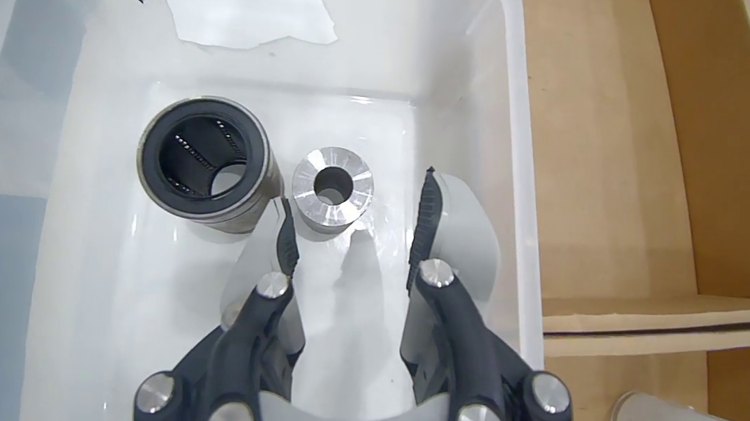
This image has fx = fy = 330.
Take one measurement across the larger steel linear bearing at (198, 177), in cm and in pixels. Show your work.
Actual size: about 5.1 cm
Edges: (168, 212), (253, 116)
Size in pixels = sqrt((253 - 168)^2 + (212 - 116)^2) = 128 px
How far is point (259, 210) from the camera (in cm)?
16.1
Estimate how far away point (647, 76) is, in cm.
25.7
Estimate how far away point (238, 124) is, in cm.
13.8
